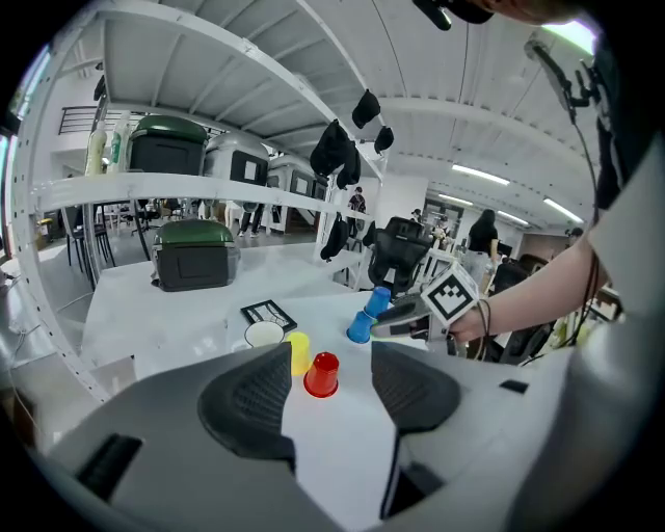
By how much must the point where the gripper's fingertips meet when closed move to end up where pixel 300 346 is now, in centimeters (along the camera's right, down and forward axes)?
(-7.1, 11.2, 18.6)

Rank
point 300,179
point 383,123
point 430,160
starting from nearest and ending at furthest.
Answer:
point 300,179 → point 383,123 → point 430,160

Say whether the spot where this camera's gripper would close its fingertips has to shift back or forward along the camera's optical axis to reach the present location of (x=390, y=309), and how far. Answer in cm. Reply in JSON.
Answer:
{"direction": "forward", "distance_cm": 23.2}

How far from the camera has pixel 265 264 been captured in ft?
2.83

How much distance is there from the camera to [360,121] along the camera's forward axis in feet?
2.45

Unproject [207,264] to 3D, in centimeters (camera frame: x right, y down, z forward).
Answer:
(-44.7, -0.5, 47.8)

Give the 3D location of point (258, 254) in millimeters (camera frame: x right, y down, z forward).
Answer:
(-495, -79, 997)

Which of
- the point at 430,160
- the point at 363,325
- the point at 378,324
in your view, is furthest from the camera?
the point at 430,160

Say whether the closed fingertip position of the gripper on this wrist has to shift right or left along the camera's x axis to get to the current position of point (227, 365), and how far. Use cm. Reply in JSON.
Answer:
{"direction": "left", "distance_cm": 5.4}

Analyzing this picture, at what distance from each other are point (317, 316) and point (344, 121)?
1608 mm

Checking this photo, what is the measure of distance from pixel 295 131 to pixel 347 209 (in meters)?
0.58

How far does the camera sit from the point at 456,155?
239.6cm

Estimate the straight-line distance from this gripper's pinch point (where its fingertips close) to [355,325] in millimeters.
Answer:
349

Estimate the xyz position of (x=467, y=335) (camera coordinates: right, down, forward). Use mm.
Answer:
(230, 118, 205)

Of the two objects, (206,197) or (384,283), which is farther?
(384,283)

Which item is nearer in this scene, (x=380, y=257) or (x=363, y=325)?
(x=363, y=325)

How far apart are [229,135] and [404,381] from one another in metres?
0.89

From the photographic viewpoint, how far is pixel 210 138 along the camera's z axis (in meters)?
0.49

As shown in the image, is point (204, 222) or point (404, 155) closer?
point (204, 222)

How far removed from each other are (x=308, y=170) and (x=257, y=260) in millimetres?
623

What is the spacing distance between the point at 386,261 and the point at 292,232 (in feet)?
10.93

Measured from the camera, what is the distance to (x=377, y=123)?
1.02 meters

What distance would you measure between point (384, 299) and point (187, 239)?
2.152 feet

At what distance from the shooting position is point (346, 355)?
0.38 m

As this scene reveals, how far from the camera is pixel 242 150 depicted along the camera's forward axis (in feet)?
1.75

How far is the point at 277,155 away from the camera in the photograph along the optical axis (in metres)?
1.04

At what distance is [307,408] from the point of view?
23.2 centimetres
